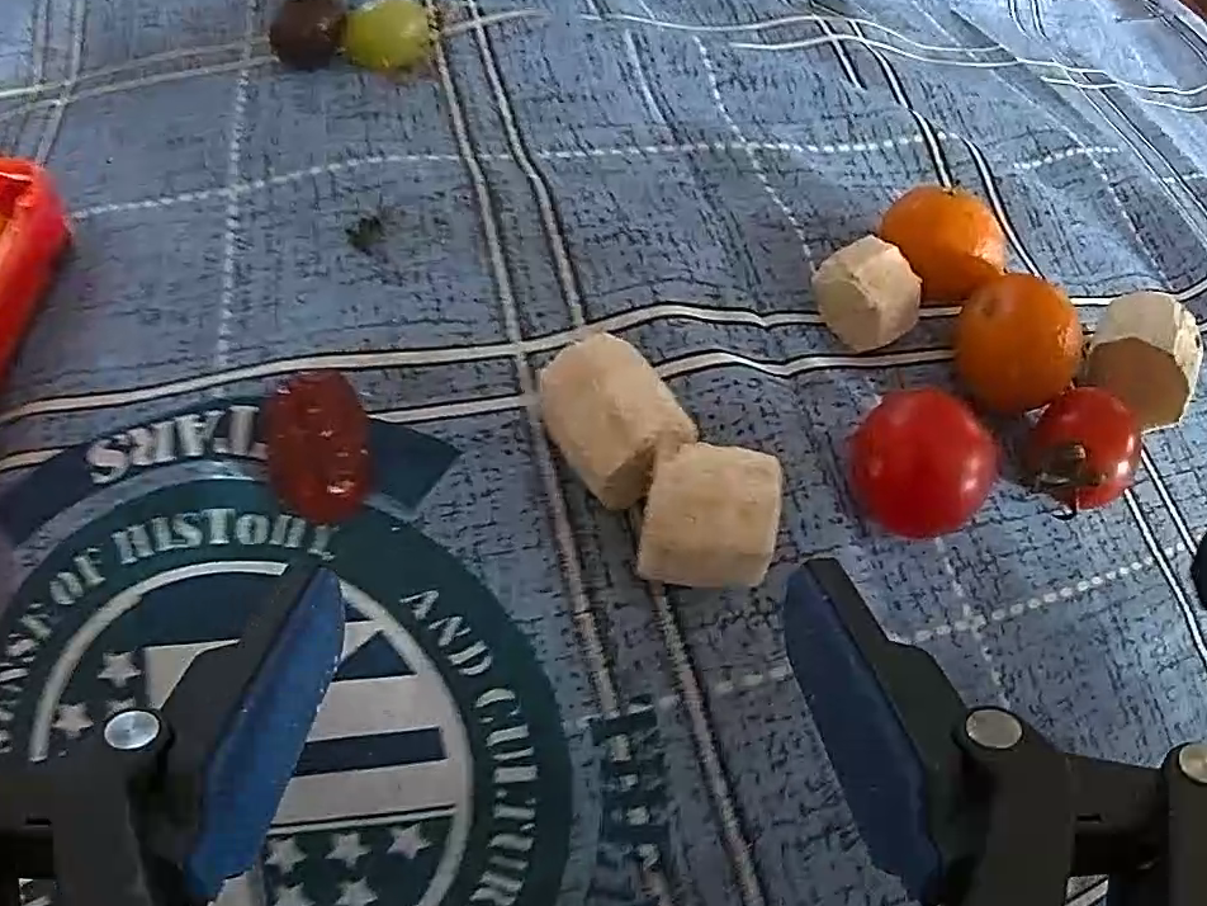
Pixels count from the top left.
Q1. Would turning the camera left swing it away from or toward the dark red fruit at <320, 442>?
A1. toward

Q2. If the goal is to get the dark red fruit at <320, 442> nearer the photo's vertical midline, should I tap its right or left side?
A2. left

